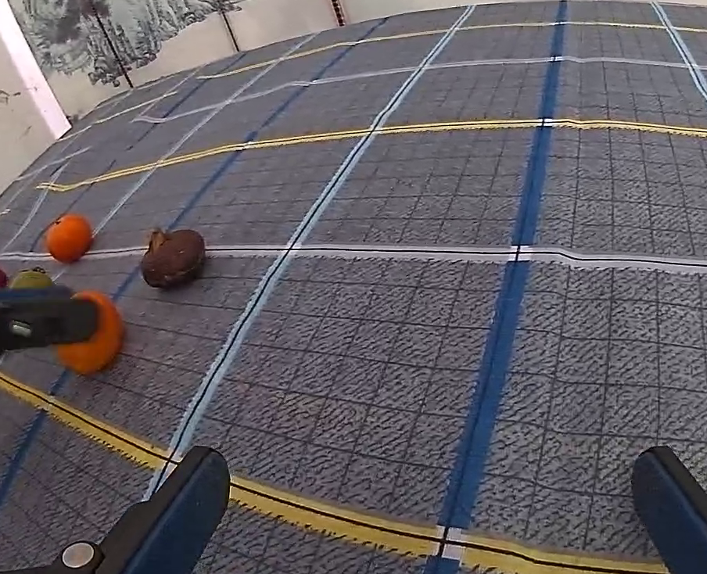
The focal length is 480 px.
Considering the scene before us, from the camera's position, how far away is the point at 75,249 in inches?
12.11

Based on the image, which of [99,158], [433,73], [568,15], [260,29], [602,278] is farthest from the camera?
[260,29]

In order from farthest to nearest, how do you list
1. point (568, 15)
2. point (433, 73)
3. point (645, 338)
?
point (568, 15) > point (433, 73) > point (645, 338)

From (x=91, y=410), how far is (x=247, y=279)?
9.7 cm

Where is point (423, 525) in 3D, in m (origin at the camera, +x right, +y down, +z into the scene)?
(0.017, 0.063, 0.117)

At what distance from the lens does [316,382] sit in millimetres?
164

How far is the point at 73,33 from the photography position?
1331mm

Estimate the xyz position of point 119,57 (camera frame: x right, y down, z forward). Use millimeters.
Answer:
(-818, -769, 1365)

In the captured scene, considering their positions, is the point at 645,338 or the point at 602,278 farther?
the point at 602,278

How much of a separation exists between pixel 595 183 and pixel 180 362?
19.7cm

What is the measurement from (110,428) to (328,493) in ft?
0.359

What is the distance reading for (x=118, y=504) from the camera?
15.4 cm

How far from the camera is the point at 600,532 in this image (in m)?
0.097

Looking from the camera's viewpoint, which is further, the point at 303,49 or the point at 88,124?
the point at 88,124

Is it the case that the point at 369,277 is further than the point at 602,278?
Yes

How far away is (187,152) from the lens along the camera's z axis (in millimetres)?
379

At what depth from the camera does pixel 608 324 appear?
140mm

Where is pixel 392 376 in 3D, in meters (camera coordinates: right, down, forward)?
(0.013, 0.029, 0.155)

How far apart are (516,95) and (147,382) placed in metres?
0.260

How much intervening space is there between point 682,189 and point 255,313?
193mm

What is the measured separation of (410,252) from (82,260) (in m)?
0.248

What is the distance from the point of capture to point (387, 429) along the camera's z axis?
141 millimetres

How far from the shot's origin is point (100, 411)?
0.627 ft
